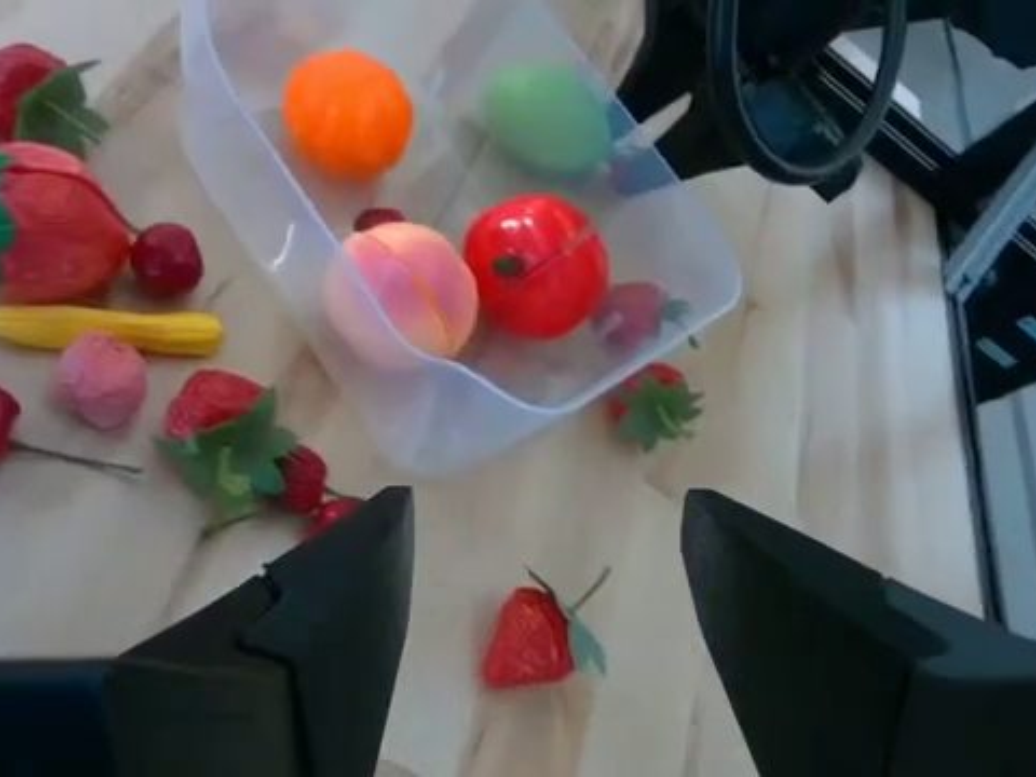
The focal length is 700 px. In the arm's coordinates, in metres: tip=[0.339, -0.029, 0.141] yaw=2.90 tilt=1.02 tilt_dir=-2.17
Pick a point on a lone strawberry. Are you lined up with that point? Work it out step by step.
Lone strawberry: pixel (532, 635)
Where the gripper would land if lowered vertically: (301, 674)
Error right in the picture: about 0.064 m
Error up in the picture: about 0.014 m
Picture right, in the arm's axes = (cos(yaw), sin(yaw)) = (cos(2.90), sin(2.90)) = (-0.971, 0.239)
Picture up, in the arm's axes = (-sin(yaw), cos(yaw)) = (-0.239, -0.971)
Move = error right * picture right + error up * picture up = 0.064 * (-0.971, 0.239) + 0.014 * (-0.239, -0.971) = (-0.065, 0.002) m
New position = tip + move = (0.339, -0.029) + (-0.065, 0.002) = (0.274, -0.027) m
Distance to move = sqrt((-0.065)^2 + 0.002^2) = 0.065 m
Lined up (within 0.02 m)? 0.065 >= 0.02, so no
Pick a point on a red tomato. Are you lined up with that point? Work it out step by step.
Red tomato: pixel (534, 264)
Where the gripper would land if lowered vertically: (301, 674)
Error right in the picture: about 0.050 m
Error up in the picture: about 0.142 m
Picture right, in the arm's axes = (cos(yaw), sin(yaw)) = (cos(2.90), sin(2.90)) = (-0.971, 0.239)
Picture up, in the arm's axes = (-sin(yaw), cos(yaw)) = (-0.239, -0.971)
Move = error right * picture right + error up * picture up = 0.050 * (-0.971, 0.239) + 0.142 * (-0.239, -0.971) = (-0.082, -0.126) m
New position = tip + move = (0.339, -0.029) + (-0.082, -0.126) = (0.257, -0.155) m
Distance to move = sqrt((-0.082)^2 + (-0.126)^2) = 0.150 m
Lined up (within 0.02 m)? 0.150 >= 0.02, so no
